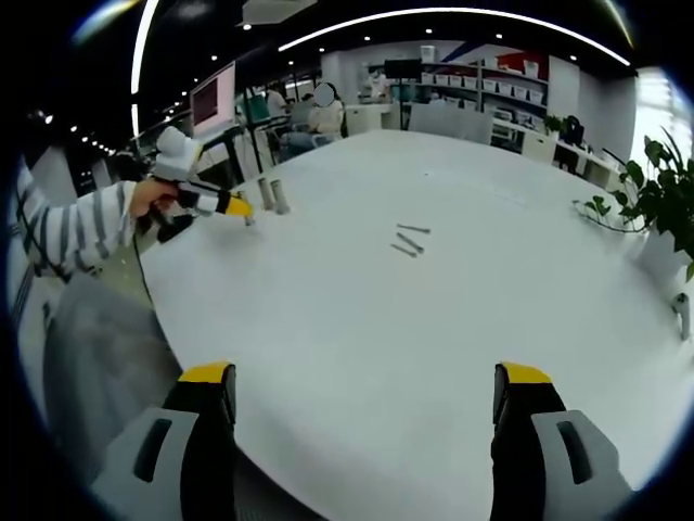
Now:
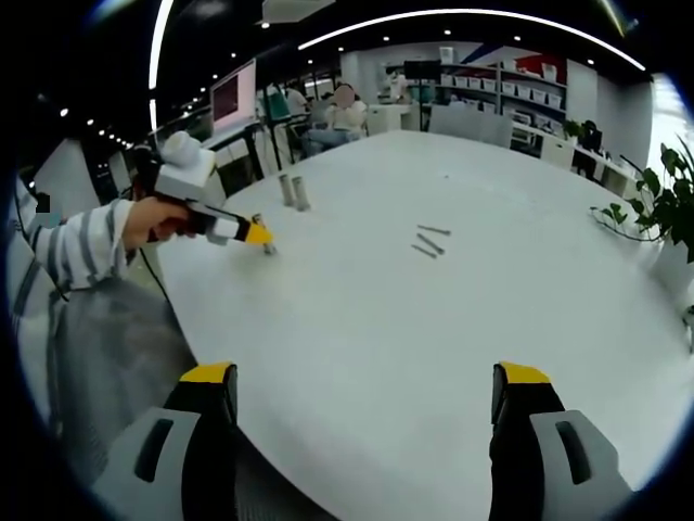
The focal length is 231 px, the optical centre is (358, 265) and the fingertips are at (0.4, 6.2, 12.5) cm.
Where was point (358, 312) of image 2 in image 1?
[340, 312]
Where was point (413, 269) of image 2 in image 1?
[395, 268]
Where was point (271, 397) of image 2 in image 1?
[264, 398]
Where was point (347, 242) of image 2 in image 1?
[327, 244]
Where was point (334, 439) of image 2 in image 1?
[326, 440]
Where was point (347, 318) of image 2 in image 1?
[330, 319]
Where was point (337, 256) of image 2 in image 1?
[318, 258]
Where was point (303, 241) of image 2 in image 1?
[284, 243]
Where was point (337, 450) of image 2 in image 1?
[330, 452]
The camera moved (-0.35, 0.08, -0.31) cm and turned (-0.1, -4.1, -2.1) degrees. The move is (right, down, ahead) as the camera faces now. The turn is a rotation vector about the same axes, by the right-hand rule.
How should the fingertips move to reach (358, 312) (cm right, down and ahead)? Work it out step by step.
In image 1: (340, 312)
Lens distortion: small
Corrected for the turn = (340, 312) rotated by (0.1, 4.1, 2.1) degrees = (355, 311)
Shift in x = 355 − 358 = -3 px, too small to triangulate
Depth by eye ≈ 23.9 cm
Right of the camera = (x − centre x) × depth / focal length = (358 − 358) × 23.9 / 231 = 0.0 cm
Down from the camera = (y − centre y) × depth / focal length = (312 − 265) × 23.9 / 231 = 4.9 cm
From the fingertips = (right, down, depth) − fingertips = (0.0, 4.9, 23.9) − (0.4, 6.2, 12.5) = (-0.4, -1.3, 11.4) cm
Between the fingers? no
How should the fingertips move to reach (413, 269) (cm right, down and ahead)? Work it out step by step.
In image 1: (395, 268)
Lens distortion: small
Corrected for the turn = (395, 268) rotated by (0.1, 4.1, 2.1) degrees = (412, 269)
Shift in x = 412 − 413 = -1 px, too small to triangulate
Depth by eye ≈ 27.8 cm
Right of the camera ≈ 6.8 cm
Down from the camera ≈ 0.5 cm
From the fingertips = (right, down, depth) − fingertips = (6.8, 0.5, 27.8) − (0.4, 6.2, 12.5) = (6.4, -5.7, 15.3) cm
Between the fingers? no
